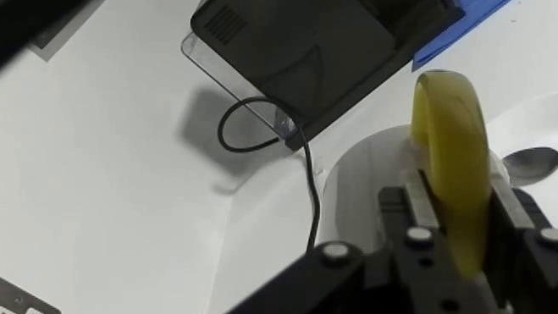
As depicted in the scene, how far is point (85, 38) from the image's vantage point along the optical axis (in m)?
0.900

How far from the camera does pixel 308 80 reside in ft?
2.557

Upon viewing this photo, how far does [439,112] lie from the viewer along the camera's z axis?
0.152 metres

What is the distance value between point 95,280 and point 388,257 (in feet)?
1.938

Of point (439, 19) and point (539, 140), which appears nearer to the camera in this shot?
point (539, 140)

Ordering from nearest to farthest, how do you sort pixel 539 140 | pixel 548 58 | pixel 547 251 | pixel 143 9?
1. pixel 547 251
2. pixel 539 140
3. pixel 548 58
4. pixel 143 9

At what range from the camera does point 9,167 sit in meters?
0.666

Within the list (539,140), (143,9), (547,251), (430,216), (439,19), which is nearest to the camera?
(547,251)

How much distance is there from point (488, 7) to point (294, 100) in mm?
281

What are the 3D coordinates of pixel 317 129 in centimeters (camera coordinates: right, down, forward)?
(5.7, -4.0, 82.0)

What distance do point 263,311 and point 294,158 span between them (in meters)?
0.731

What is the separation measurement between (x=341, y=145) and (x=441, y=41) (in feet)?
0.606

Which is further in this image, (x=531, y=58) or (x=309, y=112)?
(x=309, y=112)

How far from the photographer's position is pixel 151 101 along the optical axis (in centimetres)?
92.3

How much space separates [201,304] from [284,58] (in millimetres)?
331

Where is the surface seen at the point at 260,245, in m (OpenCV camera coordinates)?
(-0.022, 0.113, 0.745)

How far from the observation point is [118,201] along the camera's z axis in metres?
0.751

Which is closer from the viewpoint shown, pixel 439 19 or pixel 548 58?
pixel 548 58

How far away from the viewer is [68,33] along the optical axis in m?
0.874

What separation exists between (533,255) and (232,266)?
670 millimetres

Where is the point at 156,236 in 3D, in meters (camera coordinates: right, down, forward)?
(-0.154, 0.101, 0.764)

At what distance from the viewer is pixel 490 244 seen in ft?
0.481

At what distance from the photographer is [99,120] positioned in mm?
816
